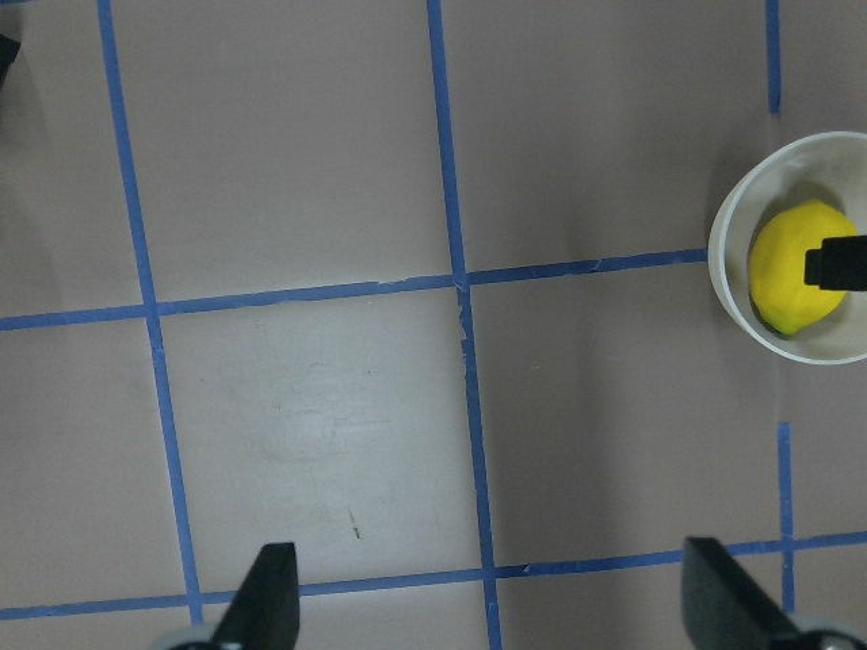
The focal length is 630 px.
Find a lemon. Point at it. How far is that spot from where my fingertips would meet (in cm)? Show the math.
Where the fingertips would meet: at (485, 552), depth ≈ 16.0 cm
Lemon: at (790, 305), depth ≈ 42.8 cm
Forward = object depth − fingertip depth = 42.8 − 16.0 = 26.8 cm
Right of the fingertips ≈ 22.8 cm
Down from the fingertips ≈ -7.3 cm
Distance = √(forward² + right² + down²) = √(26.8² + 22.8² + (-7.3)²) = 35.9 cm
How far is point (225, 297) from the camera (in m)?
0.479
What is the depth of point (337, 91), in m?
0.460
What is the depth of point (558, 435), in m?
0.492
